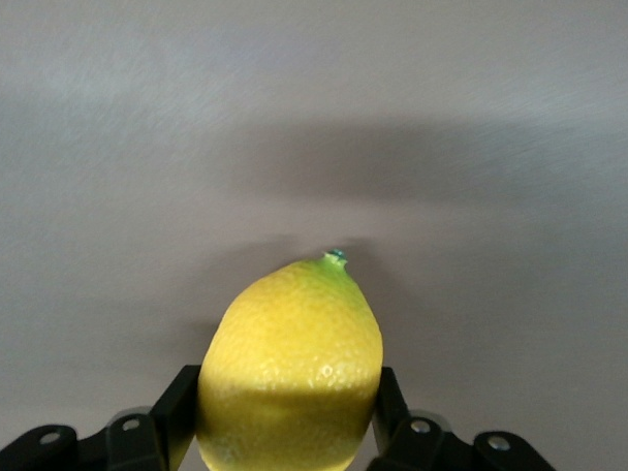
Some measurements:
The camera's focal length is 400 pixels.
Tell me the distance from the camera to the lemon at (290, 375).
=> 124 mm
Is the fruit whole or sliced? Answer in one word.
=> Whole
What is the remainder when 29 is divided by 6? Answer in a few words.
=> The remainder is 5
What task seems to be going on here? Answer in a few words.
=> Gripping a lemon
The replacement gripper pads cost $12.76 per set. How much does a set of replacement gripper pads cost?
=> A set of replacement gripper pads costs $12.76.
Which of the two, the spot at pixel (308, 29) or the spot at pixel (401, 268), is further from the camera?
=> the spot at pixel (401, 268)
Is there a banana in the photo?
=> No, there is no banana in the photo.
